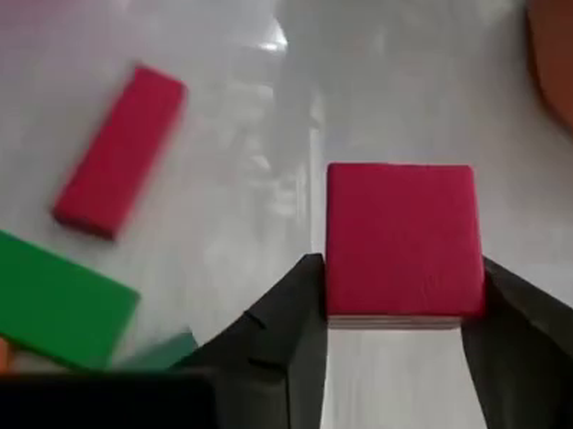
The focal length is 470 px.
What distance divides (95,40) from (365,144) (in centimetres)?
14.0

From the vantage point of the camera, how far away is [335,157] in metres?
0.238

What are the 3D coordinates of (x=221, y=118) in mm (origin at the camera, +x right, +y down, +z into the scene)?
(-31, -47, 230)

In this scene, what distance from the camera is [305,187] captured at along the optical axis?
0.226 meters

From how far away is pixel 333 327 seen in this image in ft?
0.324

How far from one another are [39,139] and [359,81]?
6.41 inches

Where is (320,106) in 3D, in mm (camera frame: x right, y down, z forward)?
(19, -58, 249)

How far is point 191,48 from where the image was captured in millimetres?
242

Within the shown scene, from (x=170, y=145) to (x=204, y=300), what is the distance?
72mm

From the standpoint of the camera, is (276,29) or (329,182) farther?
(276,29)

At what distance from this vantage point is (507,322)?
0.074m

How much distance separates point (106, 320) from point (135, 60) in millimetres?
127

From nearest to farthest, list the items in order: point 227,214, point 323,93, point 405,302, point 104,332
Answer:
1. point 405,302
2. point 104,332
3. point 227,214
4. point 323,93

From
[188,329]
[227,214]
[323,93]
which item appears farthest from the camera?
[323,93]

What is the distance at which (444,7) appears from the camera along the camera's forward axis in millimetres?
316

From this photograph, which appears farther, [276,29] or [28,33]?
[276,29]

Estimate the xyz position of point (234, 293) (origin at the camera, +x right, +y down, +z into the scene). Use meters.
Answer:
(-0.021, 0.032, 0.197)

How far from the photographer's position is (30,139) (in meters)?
0.201

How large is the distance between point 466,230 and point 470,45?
0.270 m

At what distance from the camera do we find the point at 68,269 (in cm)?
16.9

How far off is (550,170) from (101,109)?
0.844 feet

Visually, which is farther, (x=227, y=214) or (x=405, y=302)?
(x=227, y=214)

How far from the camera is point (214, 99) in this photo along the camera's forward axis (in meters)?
0.233
